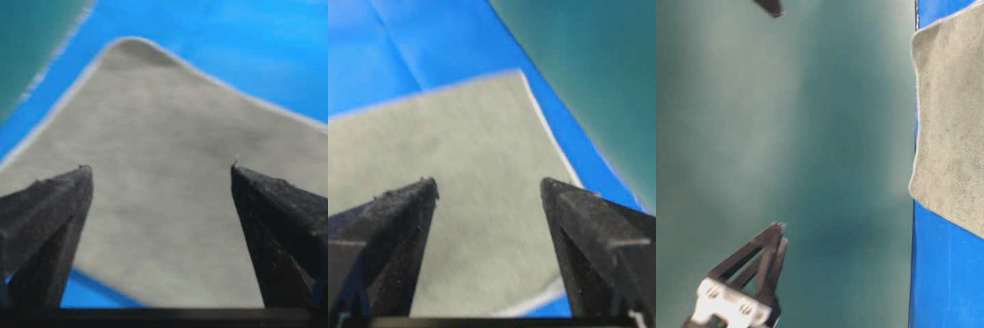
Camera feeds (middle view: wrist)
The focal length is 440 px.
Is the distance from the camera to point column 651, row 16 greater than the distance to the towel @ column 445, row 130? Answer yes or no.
no
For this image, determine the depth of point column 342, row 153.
15.9 inches
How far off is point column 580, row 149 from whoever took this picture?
17.3 inches
